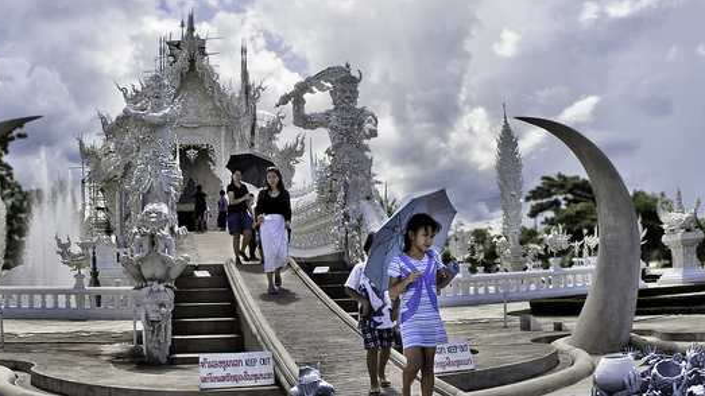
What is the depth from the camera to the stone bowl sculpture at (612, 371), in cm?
540.6
